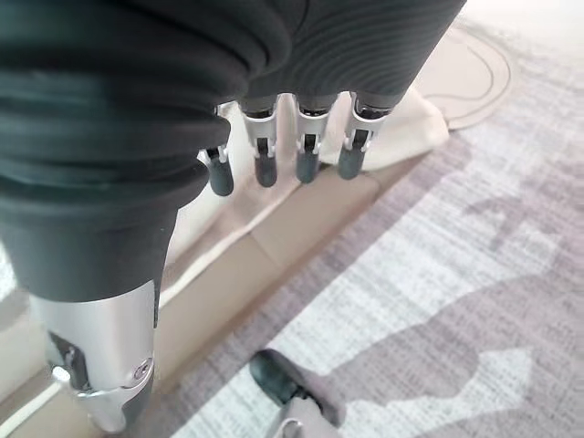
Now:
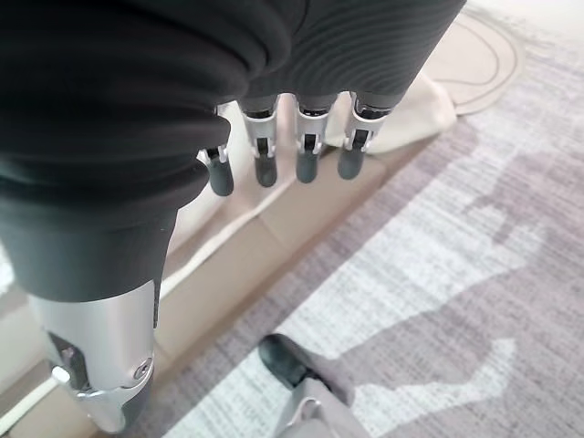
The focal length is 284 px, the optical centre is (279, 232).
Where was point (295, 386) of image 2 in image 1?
[284, 404]
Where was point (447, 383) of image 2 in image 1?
[438, 400]
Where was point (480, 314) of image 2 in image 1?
[472, 330]
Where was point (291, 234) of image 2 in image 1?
[283, 251]
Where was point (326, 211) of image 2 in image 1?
[318, 227]
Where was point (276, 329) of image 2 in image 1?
[268, 345]
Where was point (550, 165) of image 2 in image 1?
[543, 180]
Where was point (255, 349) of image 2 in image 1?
[247, 366]
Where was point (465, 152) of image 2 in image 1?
[459, 167]
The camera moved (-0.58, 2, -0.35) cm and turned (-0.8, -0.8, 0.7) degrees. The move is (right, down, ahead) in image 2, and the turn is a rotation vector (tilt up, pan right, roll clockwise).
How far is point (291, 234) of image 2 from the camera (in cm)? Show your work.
Same point in image 1: (283, 251)
Lens distortion: small
With the camera's turn undone = (283, 251) rotated by (0.8, 0.8, -0.7) degrees = (287, 247)
Disparity in y = 247 - 234 = 13 px
Pixels from centre = 247 - 232 = 15 px
Depth = (focal length × move down - pixels from centre × move ahead) / disparity = (284 × 2 - 15 × (-0.35)) / 13 = (568 - (-5.25)) / 13 = 573.25 / 13 = 44.1 cm
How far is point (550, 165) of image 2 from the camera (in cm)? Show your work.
Same point in image 1: (543, 180)
Lens distortion: small
With the camera's turn undone = (543, 180) rotated by (0.8, 0.8, -0.7) degrees = (551, 172)
Disparity in y = 172 - 165 = 7 px, too small to triangulate
Estimated depth ≈ 69.9 cm
